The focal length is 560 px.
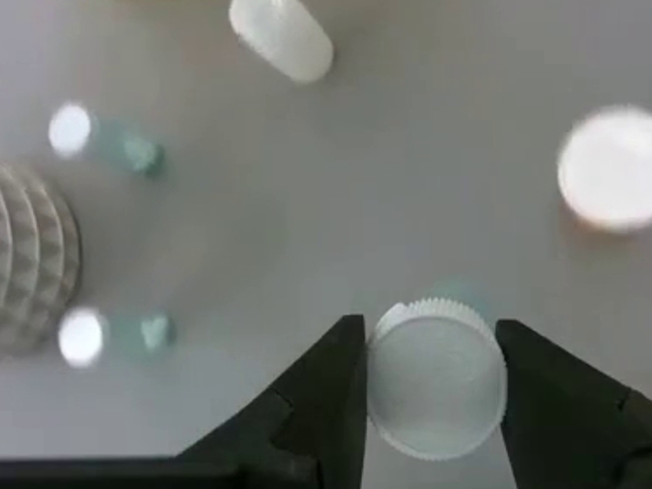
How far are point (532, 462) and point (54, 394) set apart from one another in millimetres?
347

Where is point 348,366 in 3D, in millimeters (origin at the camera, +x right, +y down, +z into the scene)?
(3, 18, 83)

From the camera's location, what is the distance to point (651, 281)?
0.25 metres

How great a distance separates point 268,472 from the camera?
0.159 ft

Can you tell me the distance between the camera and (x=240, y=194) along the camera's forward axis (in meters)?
0.33

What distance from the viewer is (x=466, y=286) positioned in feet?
0.91

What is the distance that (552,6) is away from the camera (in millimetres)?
273

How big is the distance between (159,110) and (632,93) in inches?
10.43

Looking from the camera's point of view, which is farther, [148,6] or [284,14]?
[148,6]

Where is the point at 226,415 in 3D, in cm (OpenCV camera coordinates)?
(-5.4, 9.5, 32.0)

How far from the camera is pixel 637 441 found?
58mm

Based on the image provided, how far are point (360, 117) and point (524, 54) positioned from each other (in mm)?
91

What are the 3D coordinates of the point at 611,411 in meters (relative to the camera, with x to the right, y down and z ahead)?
(0.035, 0.020, 0.065)

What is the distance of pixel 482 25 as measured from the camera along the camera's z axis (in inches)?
11.24

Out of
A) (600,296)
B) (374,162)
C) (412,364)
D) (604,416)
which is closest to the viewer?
(604,416)

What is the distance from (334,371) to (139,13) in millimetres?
344

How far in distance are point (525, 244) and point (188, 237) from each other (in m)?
0.19

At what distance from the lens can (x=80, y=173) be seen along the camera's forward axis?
0.37m

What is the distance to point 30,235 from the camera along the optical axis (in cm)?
32.9

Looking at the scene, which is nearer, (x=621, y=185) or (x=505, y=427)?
(x=505, y=427)

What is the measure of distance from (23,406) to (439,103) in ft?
1.03

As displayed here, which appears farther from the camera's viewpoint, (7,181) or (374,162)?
(7,181)

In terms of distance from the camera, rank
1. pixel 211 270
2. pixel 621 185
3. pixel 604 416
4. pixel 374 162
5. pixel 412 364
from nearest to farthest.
pixel 604 416
pixel 412 364
pixel 621 185
pixel 374 162
pixel 211 270
